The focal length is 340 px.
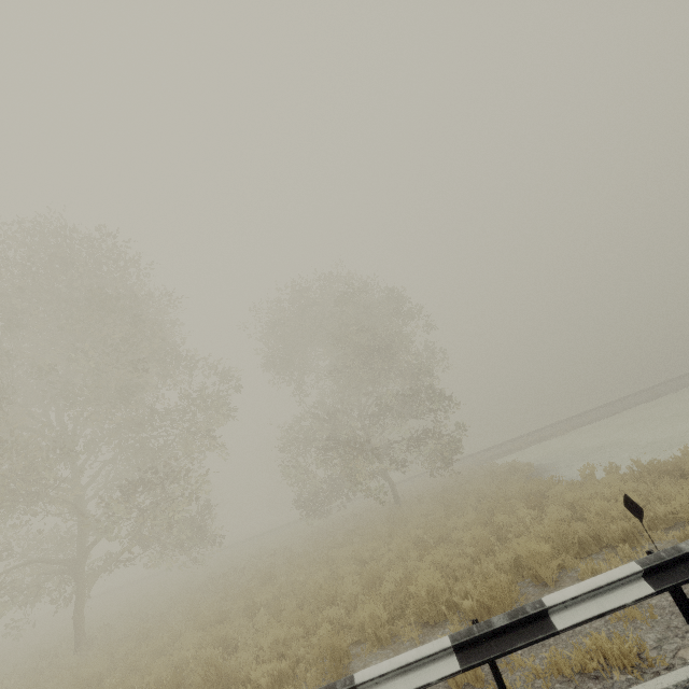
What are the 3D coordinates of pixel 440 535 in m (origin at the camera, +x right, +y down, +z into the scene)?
(2.96, 5.87, 10.58)

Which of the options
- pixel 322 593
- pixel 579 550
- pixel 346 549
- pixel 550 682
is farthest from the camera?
pixel 346 549

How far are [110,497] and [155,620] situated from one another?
5303 millimetres

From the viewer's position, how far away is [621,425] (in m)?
25.9

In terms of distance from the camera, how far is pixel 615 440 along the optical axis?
19.1 m

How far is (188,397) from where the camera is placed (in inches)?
659

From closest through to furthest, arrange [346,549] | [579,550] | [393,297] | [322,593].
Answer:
[579,550] → [322,593] → [346,549] → [393,297]

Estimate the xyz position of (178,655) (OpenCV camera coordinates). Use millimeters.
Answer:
(-3866, 7220, 8008)

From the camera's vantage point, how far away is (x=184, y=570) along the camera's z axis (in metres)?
32.2

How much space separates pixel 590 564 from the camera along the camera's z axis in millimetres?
5238

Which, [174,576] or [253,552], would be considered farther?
[174,576]

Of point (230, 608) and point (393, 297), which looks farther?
point (393, 297)

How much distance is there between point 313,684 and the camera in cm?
532

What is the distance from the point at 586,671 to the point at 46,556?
22.4 metres

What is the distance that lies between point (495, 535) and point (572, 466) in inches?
376

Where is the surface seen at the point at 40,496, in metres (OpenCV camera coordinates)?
(-11.08, 5.55, 12.55)

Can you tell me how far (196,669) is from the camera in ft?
21.3

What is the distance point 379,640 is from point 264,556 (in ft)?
56.6

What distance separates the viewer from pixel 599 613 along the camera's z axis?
3291 millimetres

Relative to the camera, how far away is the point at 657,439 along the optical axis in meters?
15.5

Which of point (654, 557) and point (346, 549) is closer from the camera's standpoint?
point (654, 557)

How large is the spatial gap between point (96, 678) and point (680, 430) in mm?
23649
